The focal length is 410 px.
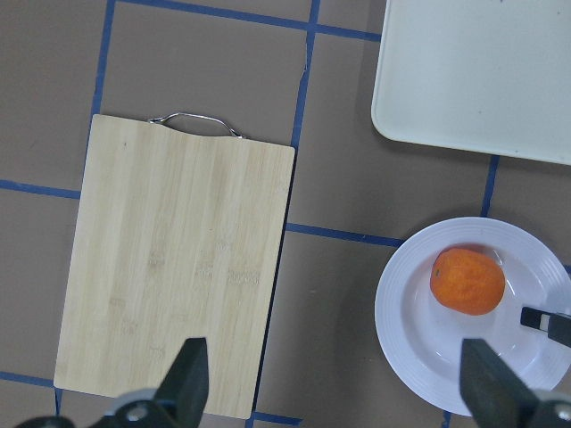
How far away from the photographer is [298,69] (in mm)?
493

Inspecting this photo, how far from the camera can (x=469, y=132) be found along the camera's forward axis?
0.49 meters

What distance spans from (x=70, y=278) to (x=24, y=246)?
7.1cm

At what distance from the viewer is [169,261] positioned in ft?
1.62

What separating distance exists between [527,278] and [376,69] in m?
0.30

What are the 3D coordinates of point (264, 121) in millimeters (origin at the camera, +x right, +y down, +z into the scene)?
(-28, -113, 495)

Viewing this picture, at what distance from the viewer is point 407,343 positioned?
0.49 metres

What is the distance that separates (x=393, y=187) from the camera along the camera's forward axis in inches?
19.71

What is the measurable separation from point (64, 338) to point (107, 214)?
160mm

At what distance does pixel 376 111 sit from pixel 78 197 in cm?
37.1

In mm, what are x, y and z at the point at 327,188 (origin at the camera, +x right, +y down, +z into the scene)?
(48, -33, 499)

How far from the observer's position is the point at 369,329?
0.51 metres

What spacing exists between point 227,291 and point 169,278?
7.2cm

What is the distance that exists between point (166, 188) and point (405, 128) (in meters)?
0.29

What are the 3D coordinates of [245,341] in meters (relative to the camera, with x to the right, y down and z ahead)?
(-0.050, 0.152, 0.497)

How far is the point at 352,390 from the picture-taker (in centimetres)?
51.0

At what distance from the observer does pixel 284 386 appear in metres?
0.51

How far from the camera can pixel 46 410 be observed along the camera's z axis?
0.51 m
